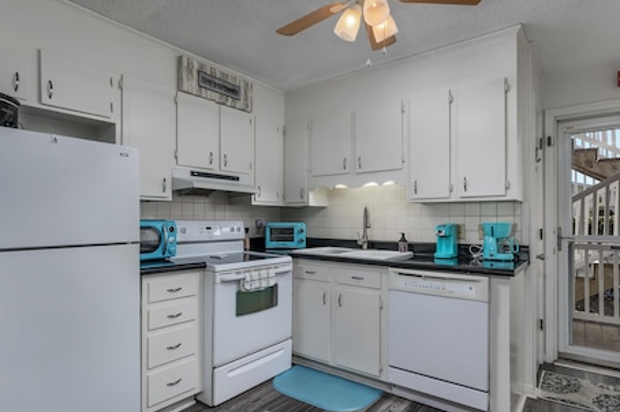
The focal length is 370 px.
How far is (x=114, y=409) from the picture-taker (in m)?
1.85

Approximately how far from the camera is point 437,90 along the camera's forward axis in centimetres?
276

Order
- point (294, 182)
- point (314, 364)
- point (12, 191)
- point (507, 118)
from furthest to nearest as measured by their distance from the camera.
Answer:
point (294, 182) > point (314, 364) > point (507, 118) > point (12, 191)

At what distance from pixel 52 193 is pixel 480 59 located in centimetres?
267

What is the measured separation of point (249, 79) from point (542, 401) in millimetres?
3381

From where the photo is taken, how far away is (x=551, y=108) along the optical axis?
3.16 meters

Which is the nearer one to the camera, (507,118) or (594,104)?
(507,118)

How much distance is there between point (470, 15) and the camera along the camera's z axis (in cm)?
229

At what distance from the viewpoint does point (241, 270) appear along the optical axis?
255 centimetres

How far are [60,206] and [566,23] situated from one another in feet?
10.1

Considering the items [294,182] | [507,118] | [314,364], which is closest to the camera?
[507,118]

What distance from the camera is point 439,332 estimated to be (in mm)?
2298

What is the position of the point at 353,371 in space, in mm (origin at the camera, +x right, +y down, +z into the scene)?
(324, 1242, 2709)

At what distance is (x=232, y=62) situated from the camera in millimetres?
3086

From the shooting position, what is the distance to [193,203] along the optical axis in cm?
314

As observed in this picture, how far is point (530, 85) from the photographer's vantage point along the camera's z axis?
268 centimetres

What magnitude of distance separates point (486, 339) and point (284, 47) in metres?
2.41

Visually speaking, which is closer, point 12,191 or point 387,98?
point 12,191

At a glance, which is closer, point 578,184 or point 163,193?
point 163,193

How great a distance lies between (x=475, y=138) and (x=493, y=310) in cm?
118

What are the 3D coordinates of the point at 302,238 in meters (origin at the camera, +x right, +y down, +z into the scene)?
(-0.07, 0.31, 3.50)

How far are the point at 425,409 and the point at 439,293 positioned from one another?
0.77 metres

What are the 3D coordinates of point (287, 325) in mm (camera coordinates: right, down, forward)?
(-175, 953, 2910)
